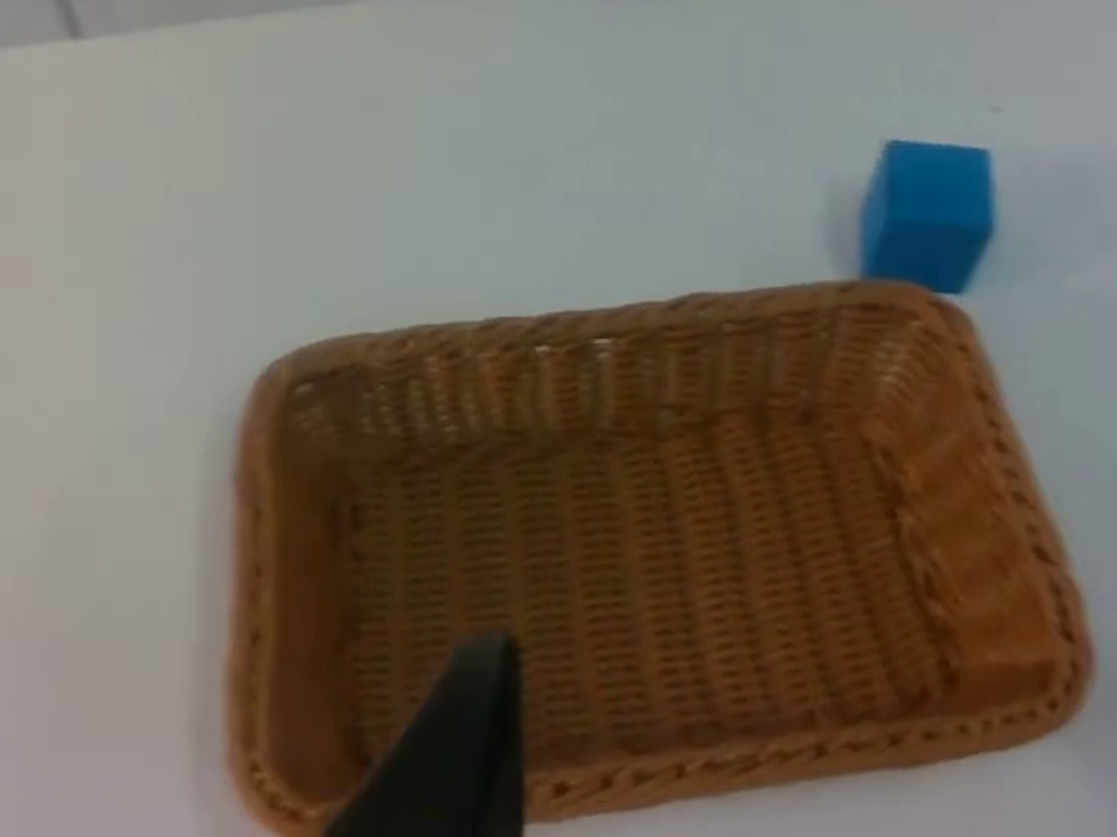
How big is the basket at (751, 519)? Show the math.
True size ≈ 29.1 cm
Edge pixels: (236, 601), (1044, 509)
Size in pixels = √((1044 - 236)² + (601 - 509)²) = 813 px
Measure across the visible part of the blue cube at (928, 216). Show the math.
True size ≈ 5.9 cm
Edge pixels: (864, 211), (992, 222)
Size in pixels = √((992 - 864)² + (222 - 211)²) = 128 px
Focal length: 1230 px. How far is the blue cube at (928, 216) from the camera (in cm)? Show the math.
Distance from the camera = focal length · true size / size in pixels = 1230 · 5.9 / 128 = 56.7 cm
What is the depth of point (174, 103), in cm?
65.7
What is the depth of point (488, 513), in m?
0.51
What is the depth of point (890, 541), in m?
0.51
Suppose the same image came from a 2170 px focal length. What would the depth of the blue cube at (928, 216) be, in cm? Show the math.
Distance from the camera = focal length · true size / size in pixels = 2170 · 5.9 / 128 = 100.0 cm
